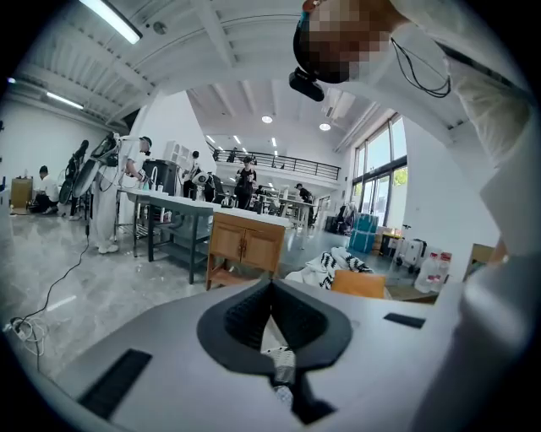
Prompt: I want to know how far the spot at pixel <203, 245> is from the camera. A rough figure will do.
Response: 145 centimetres.

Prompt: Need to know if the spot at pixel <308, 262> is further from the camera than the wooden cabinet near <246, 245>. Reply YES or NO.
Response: YES.

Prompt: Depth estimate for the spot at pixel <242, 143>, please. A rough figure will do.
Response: 629 centimetres.

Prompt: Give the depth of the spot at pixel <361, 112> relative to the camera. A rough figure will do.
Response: 362 centimetres.

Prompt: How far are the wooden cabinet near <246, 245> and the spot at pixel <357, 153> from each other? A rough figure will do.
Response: 705 centimetres.

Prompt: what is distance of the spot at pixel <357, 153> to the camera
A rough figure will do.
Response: 518 centimetres.

